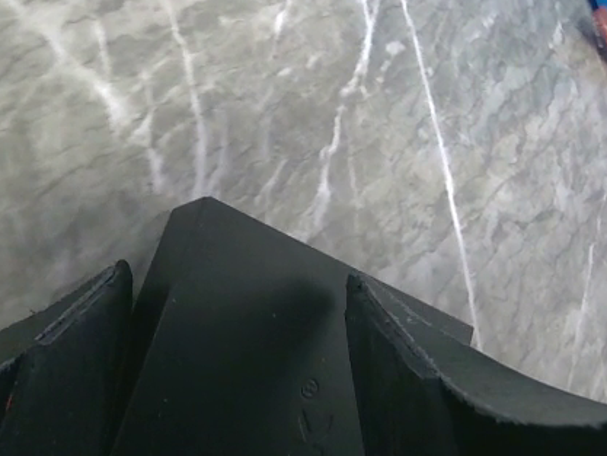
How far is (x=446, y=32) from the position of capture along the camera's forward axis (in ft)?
0.761

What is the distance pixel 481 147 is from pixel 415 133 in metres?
0.035

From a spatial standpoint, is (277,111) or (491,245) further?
(491,245)

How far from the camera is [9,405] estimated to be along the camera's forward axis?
76 mm

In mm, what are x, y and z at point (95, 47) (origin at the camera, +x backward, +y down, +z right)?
(-154, -50, -58)

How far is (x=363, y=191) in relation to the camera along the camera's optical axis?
0.656 feet

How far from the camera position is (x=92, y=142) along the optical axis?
0.495ft

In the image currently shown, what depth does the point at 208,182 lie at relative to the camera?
16.9 cm

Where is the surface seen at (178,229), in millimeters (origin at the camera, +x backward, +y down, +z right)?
(-147, 0, -33)

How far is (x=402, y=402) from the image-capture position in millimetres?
95

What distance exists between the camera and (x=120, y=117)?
0.156m

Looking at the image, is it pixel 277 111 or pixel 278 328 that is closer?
pixel 278 328

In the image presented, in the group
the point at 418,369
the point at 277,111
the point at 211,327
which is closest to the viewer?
the point at 418,369

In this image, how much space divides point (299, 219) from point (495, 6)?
5.62 inches

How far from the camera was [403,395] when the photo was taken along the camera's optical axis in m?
0.094

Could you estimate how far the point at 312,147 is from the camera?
19.0 centimetres

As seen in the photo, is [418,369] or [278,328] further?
[278,328]

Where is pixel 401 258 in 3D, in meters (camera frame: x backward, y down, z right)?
(-0.206, 0.011, 0.034)

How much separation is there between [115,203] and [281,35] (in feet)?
0.265

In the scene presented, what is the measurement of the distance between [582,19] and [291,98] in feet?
0.600

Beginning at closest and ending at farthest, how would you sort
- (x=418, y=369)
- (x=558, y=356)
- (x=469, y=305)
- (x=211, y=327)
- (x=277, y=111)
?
1. (x=418, y=369)
2. (x=211, y=327)
3. (x=277, y=111)
4. (x=469, y=305)
5. (x=558, y=356)

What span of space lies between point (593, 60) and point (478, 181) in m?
0.112

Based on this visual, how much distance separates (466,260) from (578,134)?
0.100 metres
